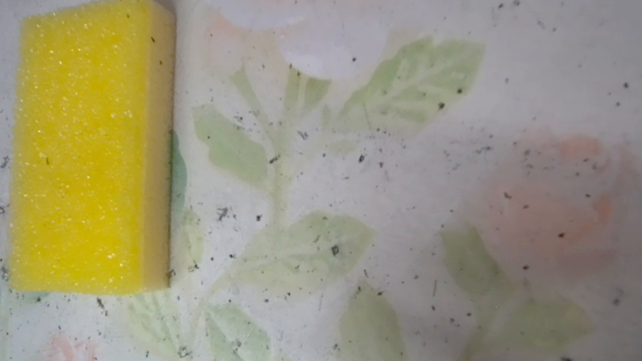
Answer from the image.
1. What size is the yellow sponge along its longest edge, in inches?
close to 4.5 inches
